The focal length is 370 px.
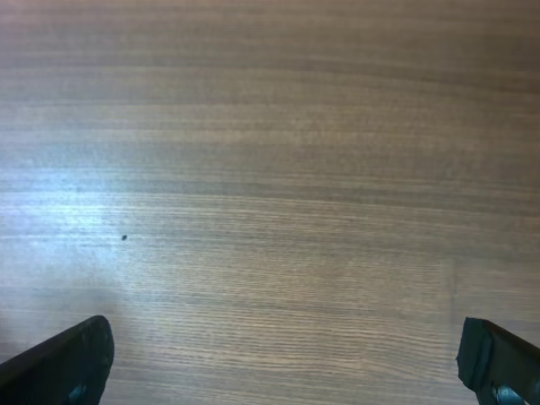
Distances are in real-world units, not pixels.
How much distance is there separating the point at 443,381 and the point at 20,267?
39.6cm

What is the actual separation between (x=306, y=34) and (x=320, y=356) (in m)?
0.31

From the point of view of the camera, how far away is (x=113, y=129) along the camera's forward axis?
378 mm

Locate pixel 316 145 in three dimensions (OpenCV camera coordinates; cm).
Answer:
(4.5, -5.5, 35.0)

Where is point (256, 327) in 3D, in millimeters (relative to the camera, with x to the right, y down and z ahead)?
(-11, 110, 324)

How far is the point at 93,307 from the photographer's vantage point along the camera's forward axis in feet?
1.13

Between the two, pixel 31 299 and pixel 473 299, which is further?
pixel 31 299

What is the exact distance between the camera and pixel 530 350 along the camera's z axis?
7.1cm

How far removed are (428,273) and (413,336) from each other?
0.183 ft

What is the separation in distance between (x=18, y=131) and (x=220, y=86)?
213mm

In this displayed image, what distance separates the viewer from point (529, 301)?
0.30 metres

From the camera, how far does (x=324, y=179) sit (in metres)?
0.34

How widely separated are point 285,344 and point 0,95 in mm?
389

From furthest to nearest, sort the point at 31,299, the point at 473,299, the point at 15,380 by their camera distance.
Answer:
the point at 31,299 > the point at 473,299 > the point at 15,380

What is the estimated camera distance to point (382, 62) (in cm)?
35.9

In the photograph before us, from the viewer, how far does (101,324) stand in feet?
0.30

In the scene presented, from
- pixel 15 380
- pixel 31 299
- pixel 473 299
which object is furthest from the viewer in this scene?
pixel 31 299

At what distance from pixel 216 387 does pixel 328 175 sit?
0.21m

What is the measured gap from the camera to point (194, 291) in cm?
33.7

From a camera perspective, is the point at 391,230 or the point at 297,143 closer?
the point at 391,230

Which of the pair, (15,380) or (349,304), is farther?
(349,304)

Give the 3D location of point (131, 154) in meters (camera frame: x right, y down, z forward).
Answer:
(-0.135, -0.048, 0.371)

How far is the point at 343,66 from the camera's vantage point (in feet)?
1.19
